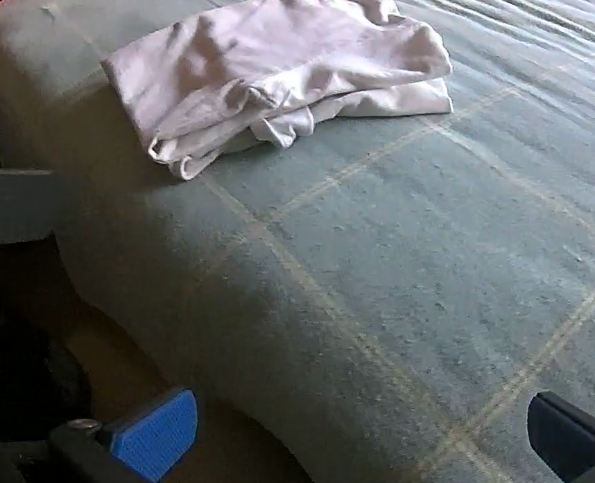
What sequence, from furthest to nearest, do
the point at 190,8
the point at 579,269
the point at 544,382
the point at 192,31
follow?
the point at 190,8 > the point at 192,31 > the point at 579,269 > the point at 544,382

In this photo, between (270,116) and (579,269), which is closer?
(579,269)

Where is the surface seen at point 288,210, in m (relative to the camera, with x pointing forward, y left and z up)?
(0.288, 0.005, 0.017)

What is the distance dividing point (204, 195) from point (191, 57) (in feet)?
0.492

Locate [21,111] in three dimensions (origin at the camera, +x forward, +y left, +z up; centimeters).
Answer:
(49.9, 30.8, 14.5)

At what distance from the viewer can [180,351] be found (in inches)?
12.14

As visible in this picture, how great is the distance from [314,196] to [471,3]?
36.0 centimetres

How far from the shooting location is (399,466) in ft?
0.644

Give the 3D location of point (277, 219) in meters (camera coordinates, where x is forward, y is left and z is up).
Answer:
(0.285, 0.011, 0.012)

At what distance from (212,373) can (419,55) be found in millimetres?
259

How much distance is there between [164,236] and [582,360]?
23.8 cm

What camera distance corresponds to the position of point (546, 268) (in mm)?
243

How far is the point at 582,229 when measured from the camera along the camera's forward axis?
0.847 ft

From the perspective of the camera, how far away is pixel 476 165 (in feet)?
0.987

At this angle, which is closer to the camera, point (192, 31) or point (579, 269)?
point (579, 269)

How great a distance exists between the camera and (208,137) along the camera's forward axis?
315mm

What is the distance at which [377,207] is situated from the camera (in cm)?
28.3

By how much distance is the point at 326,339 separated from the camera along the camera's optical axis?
236 millimetres

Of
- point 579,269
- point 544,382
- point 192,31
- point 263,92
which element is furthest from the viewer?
point 192,31

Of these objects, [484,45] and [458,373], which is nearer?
[458,373]

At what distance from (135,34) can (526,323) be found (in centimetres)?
47.7

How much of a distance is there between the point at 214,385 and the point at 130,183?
0.480 ft

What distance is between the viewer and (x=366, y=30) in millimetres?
387
